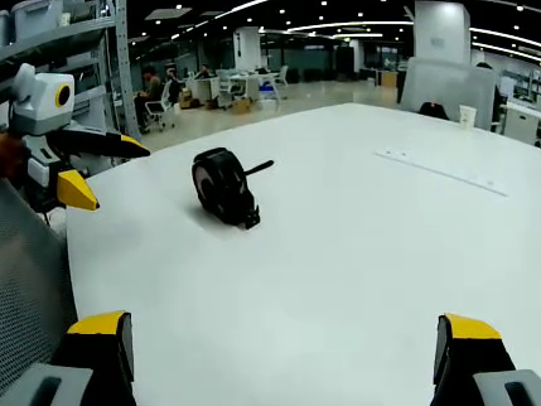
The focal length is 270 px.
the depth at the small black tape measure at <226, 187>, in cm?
31.8 centimeters
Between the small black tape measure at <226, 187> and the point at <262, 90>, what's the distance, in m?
4.989 meters
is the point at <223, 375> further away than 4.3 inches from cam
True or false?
True
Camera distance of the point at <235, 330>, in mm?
200 millimeters
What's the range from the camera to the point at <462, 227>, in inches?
11.2 inches
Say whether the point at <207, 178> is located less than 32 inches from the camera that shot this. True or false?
True
